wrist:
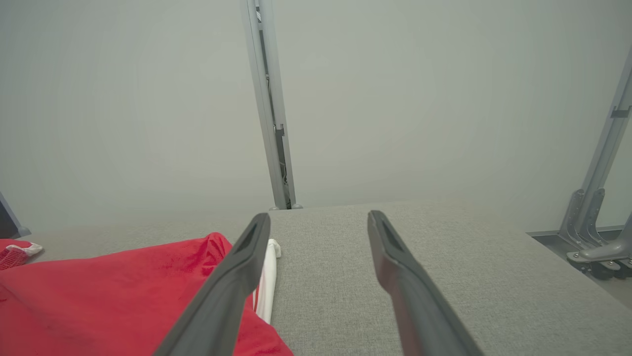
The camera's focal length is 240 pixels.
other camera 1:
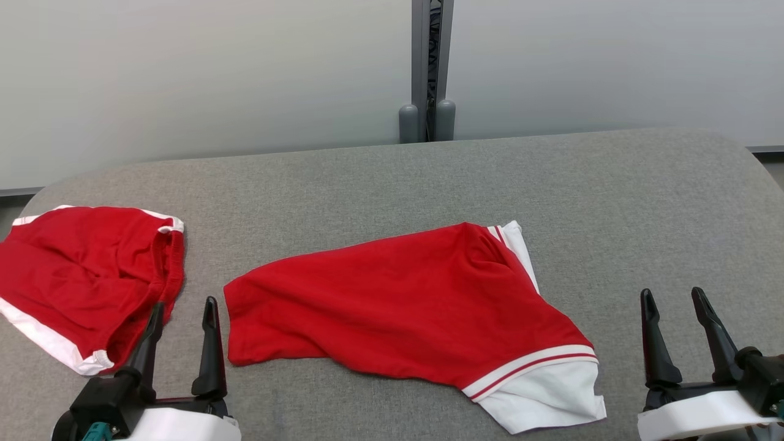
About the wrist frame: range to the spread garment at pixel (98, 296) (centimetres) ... 24.9
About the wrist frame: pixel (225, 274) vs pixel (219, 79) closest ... pixel (225, 274)
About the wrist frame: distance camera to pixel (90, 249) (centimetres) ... 40.1
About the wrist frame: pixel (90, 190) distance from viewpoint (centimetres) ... 76.6
